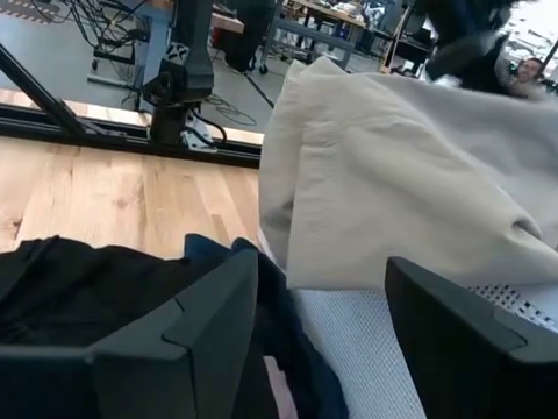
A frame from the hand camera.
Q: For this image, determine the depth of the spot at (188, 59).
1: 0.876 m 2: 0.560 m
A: 2: 0.560 m
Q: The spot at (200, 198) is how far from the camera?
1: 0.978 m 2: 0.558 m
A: 2: 0.558 m
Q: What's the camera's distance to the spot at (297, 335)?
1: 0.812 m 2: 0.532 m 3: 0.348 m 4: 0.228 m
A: 3: 0.348 m
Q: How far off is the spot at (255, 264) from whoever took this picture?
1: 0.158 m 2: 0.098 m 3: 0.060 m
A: 2: 0.098 m
